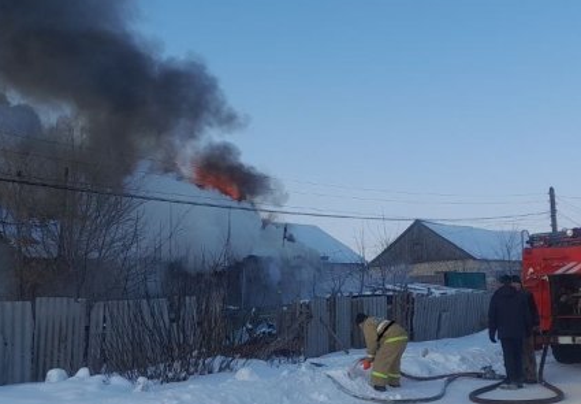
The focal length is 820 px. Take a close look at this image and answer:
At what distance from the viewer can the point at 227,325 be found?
42.0 ft

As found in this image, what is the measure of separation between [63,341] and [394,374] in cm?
491

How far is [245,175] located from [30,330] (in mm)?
16932

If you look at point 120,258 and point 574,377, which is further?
point 120,258

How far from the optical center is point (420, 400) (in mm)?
10295

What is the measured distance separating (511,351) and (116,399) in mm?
5465

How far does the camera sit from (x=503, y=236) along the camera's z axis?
58.7m

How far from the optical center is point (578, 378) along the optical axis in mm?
12641

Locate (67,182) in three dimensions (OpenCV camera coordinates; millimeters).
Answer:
(-5649, -485, 20720)

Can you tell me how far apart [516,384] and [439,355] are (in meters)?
2.67

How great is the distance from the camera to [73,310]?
40.3ft

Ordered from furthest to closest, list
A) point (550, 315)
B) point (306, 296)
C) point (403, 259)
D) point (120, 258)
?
1. point (403, 259)
2. point (306, 296)
3. point (120, 258)
4. point (550, 315)

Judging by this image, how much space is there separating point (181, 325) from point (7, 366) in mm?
2507

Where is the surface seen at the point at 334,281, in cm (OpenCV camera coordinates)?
(141, 257, 2659)

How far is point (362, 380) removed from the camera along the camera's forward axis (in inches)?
441

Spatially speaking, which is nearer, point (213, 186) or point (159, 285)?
point (159, 285)

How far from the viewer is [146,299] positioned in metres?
12.6

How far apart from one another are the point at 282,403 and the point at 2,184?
12.7 metres

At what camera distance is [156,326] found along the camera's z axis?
12.0 meters

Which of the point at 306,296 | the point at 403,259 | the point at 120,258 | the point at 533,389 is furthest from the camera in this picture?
the point at 403,259

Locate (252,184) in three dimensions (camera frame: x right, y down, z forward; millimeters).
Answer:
(-1338, -619, 28657)

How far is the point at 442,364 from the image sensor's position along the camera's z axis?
13.4 meters

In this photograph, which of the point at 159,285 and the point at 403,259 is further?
the point at 403,259
